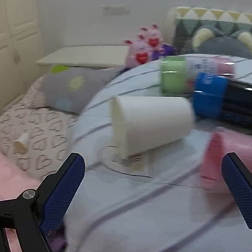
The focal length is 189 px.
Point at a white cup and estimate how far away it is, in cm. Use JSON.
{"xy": [150, 125], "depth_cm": 19.4}
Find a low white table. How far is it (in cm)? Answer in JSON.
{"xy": [86, 55], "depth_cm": 137.2}
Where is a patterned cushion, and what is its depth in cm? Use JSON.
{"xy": [226, 33], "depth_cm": 96.4}
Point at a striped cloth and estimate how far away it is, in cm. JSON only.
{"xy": [171, 210], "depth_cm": 15.8}
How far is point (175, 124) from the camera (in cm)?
21.1
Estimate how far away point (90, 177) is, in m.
0.197
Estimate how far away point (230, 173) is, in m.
0.098
